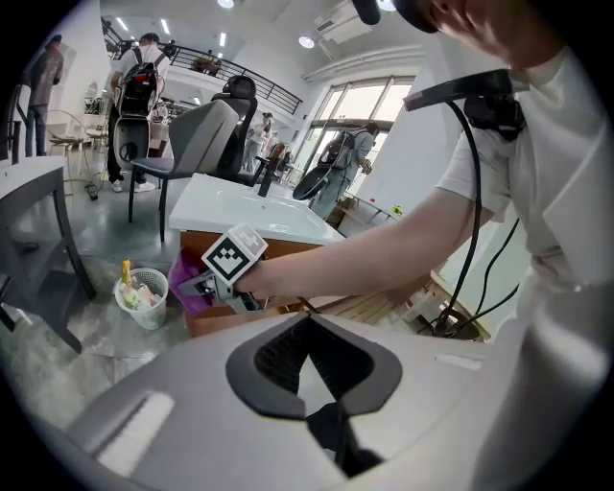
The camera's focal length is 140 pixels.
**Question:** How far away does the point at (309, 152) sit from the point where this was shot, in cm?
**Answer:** Approx. 471.1 centimeters.

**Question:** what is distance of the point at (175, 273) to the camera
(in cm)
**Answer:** Approx. 22.3 centimeters.

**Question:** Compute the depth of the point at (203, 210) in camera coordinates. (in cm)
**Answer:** Approx. 31.3 centimeters.

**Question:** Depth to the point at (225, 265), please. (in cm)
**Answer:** Approx. 19.8 centimeters.

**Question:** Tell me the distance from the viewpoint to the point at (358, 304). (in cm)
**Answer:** Approx. 146.4 centimeters.

